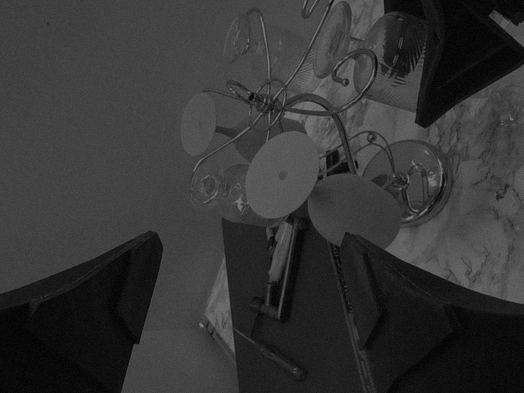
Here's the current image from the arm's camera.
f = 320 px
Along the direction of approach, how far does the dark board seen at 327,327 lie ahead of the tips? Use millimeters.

~99 millimetres

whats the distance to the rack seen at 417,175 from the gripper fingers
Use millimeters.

~443 millimetres

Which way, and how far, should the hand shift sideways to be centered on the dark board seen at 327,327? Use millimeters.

Right by 112 millimetres

